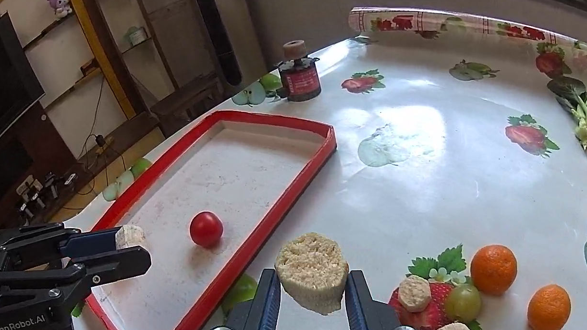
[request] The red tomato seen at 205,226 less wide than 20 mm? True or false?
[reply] false
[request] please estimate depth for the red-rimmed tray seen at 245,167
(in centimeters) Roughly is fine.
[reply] 35
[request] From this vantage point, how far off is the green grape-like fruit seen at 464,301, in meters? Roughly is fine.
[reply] 0.17
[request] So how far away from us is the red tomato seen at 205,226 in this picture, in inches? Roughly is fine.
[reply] 10
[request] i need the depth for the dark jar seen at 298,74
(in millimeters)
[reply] 410
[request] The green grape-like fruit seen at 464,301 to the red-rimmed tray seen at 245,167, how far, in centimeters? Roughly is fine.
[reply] 27
